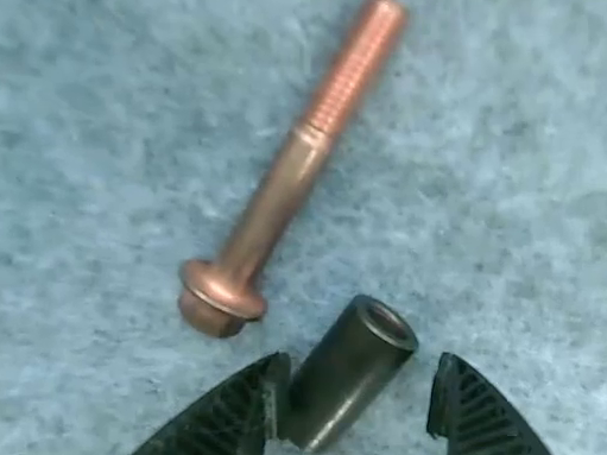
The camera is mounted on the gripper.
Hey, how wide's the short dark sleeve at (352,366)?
~1.7 centimetres.
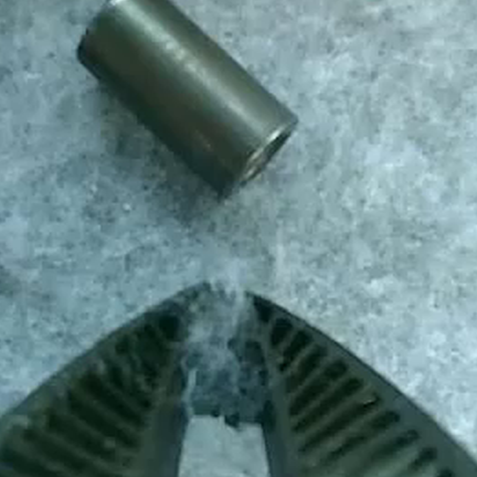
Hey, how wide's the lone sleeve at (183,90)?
~1.7 centimetres.
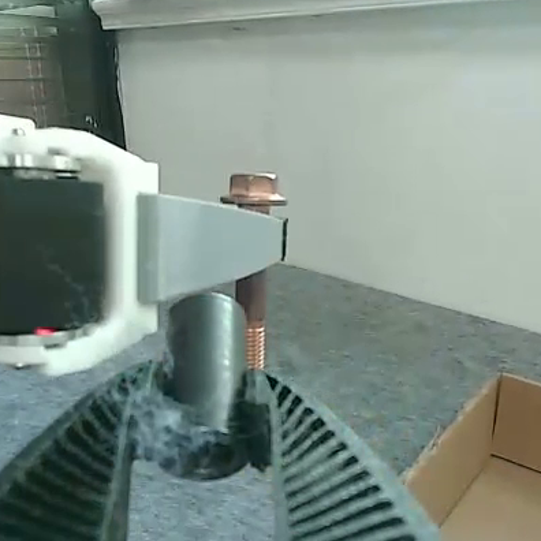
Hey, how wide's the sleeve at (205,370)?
~1.4 centimetres.
